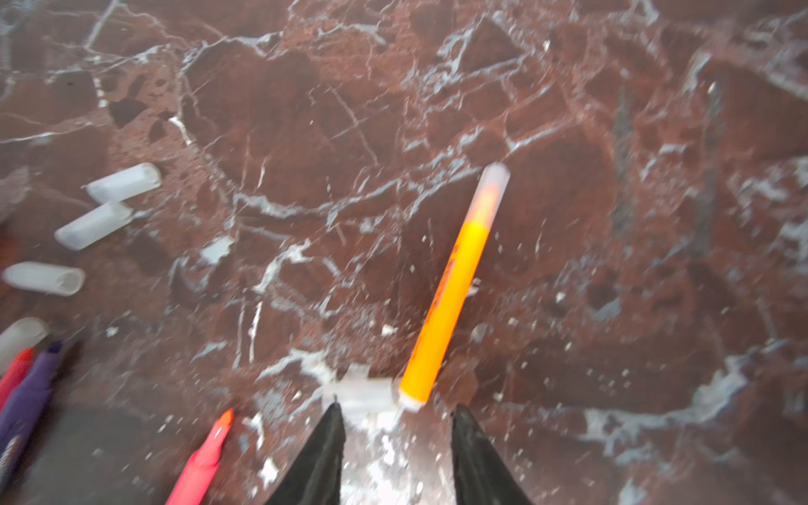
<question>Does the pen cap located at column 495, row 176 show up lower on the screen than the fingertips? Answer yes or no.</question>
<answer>no</answer>
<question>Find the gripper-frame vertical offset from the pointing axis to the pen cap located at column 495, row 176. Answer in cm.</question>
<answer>up: 5.1</answer>
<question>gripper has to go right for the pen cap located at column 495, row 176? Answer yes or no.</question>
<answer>yes</answer>
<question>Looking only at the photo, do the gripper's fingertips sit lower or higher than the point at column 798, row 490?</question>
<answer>higher</answer>
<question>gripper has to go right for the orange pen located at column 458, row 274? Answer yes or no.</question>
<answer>yes</answer>
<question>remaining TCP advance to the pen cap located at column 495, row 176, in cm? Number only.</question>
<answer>10.5</answer>
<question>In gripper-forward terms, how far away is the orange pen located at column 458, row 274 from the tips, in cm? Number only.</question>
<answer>7.1</answer>
